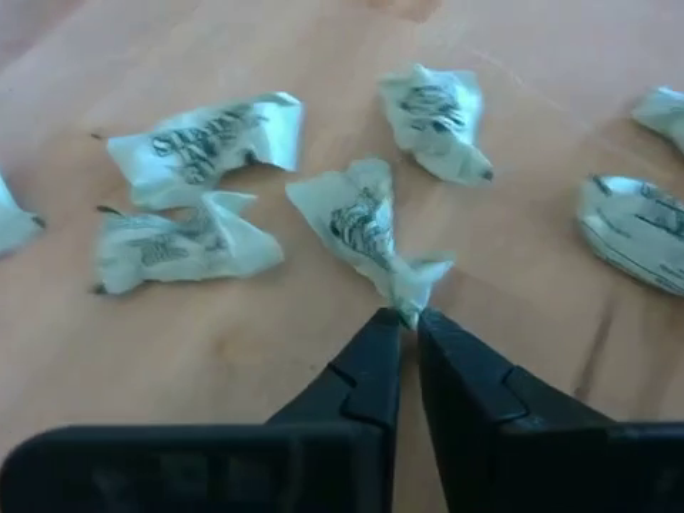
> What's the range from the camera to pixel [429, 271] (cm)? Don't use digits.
Eleven centimetres.
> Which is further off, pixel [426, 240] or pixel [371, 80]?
Pixel [371, 80].
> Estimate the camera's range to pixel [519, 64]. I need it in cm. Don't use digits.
Fourteen centimetres.
